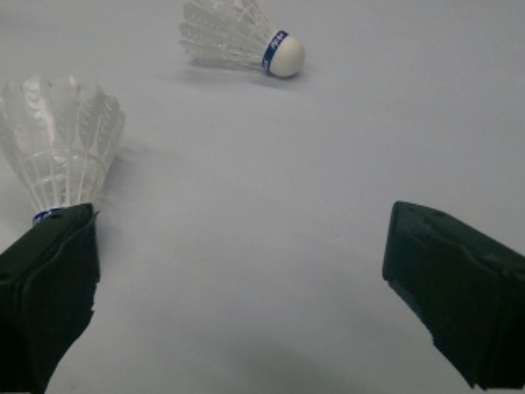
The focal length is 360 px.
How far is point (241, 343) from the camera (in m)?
0.13
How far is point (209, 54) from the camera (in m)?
0.25
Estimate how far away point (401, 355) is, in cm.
12.5
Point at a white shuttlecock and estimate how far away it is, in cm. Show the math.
Location: (230, 33)
Edge pixels: (184, 21), (303, 46)
Size in pixels = sqrt((303 - 184)**2 + (46 - 21)**2) = 122 px
Actual size ~ 7.8 cm
Depth = focal length * actual size / size in pixels = 360 * 7.8 / 122 = 23.0 cm
